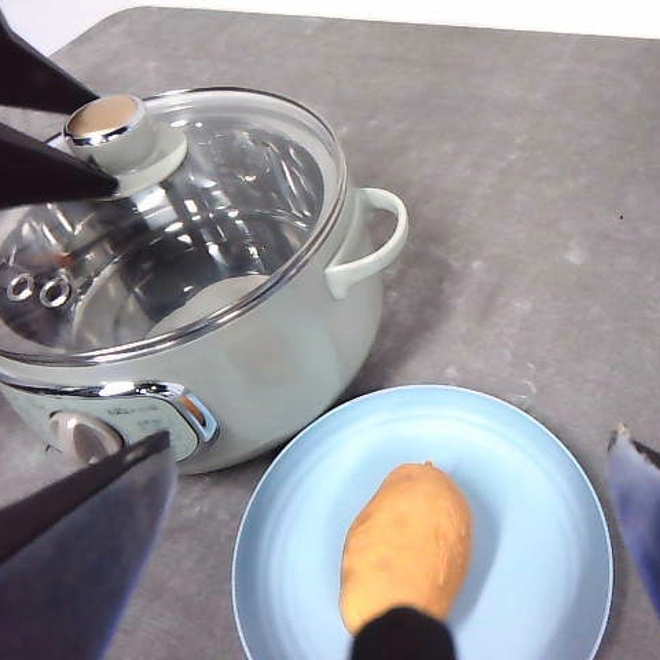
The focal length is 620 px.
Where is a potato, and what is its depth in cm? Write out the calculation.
Pixel: (407, 542)
Edge pixels: (405, 465), (405, 605)
Apparent span = 605 - 465 = 140 px
Real span ≈ 7.1 cm
Distance from the camera = focal length × real span / apparent span = 620 × 7.1 / 140 = 31.4 cm
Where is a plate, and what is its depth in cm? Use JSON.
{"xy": [536, 591], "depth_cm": 32.5}
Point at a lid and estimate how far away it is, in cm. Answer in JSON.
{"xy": [231, 175], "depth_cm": 43.7}
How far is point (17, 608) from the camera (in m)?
0.082
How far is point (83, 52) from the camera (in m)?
0.842
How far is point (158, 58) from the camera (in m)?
0.799
